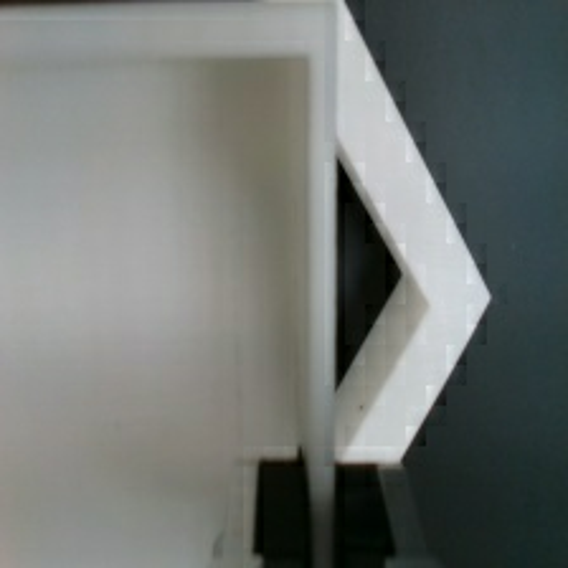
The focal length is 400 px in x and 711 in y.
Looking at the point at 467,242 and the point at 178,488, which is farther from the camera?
the point at 467,242

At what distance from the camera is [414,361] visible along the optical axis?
17.6 cm

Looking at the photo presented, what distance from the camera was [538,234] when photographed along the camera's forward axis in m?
0.202

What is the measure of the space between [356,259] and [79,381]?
0.126m

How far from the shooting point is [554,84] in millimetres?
193

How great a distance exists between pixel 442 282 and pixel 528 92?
0.073 m

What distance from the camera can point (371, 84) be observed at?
0.524ft

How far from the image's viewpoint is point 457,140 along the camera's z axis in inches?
7.51

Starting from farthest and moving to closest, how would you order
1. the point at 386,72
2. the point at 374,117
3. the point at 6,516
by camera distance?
the point at 386,72 > the point at 374,117 > the point at 6,516

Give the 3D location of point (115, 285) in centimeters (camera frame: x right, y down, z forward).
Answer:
(-4.2, 0.1, 9.9)

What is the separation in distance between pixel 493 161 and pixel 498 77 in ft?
0.072

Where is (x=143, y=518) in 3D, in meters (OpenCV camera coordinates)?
(-0.037, 0.035, 0.104)

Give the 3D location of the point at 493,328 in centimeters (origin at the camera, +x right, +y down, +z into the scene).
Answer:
(10.5, 1.4, 20.6)

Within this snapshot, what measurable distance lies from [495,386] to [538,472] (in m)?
0.042

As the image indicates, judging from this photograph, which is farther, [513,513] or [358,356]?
[513,513]

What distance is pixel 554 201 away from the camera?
0.201 metres

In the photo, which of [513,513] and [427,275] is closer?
[427,275]

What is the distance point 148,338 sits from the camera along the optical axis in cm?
10.0

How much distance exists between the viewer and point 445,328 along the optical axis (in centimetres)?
17.5

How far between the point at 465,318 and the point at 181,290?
0.129 metres

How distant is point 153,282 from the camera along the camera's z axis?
0.099m

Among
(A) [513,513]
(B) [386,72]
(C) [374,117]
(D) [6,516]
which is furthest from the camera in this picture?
(A) [513,513]

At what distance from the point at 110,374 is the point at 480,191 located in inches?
6.76
